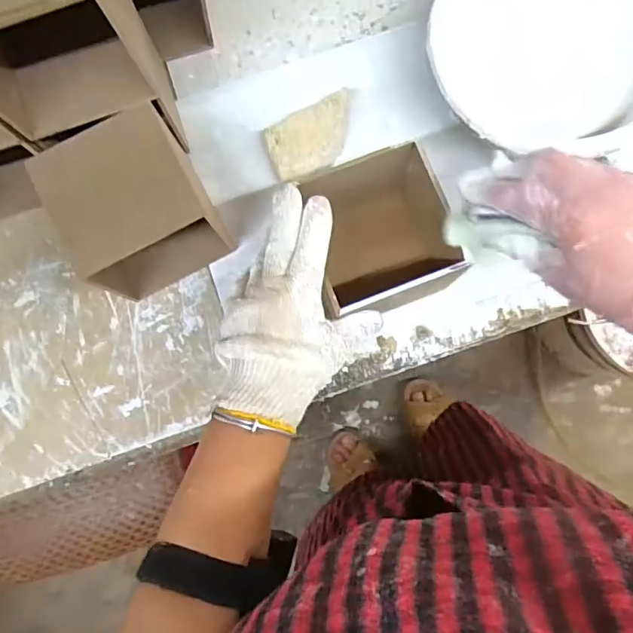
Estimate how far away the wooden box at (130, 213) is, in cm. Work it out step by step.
Endpoints: (89, 128), (170, 284)
Physical span ≈ 15.4 cm
Span in the image = √((170 − 89)² + (284 − 128)²) = 176 px
Focal length ≈ 510 px
Depth = focal length × physical span ÷ span in the image = 510 × 15.4 ÷ 176 = 44.6 cm
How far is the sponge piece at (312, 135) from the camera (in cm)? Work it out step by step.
Endpoints: (264, 142), (351, 99)
Physical span ≈ 9.6 cm
Span in the image = √((351 − 264)² + (142 − 99)²) = 97 px
Depth = focal length × physical span ÷ span in the image = 510 × 9.6 ÷ 97 = 50.5 cm
